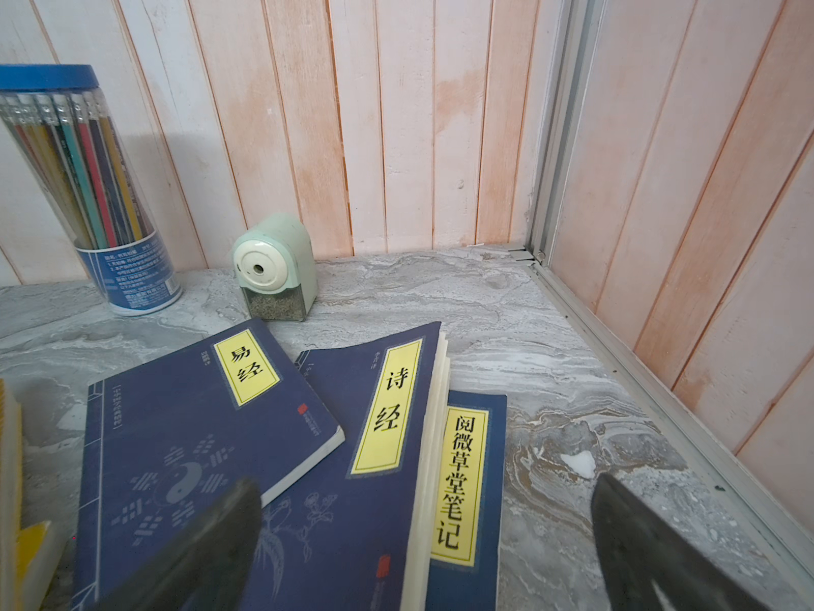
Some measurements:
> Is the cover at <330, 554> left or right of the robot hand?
Easy: left.
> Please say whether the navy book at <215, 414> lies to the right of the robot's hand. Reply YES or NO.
NO
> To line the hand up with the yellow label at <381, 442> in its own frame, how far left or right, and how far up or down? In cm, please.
Move the gripper 2.7 centimeters left and 6.2 centimeters down.
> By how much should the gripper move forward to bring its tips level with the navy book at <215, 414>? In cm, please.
Still 11.7 centimeters.
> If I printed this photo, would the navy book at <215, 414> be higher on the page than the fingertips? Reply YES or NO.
YES.
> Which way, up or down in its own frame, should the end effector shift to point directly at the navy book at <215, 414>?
To aim directly at the navy book at <215, 414>, the end effector must shift, in its own frame, down.
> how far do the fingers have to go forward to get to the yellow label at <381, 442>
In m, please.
0.075 meters in the pointing direction.
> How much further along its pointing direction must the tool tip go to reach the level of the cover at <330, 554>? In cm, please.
2.6 centimeters from the fingertips.
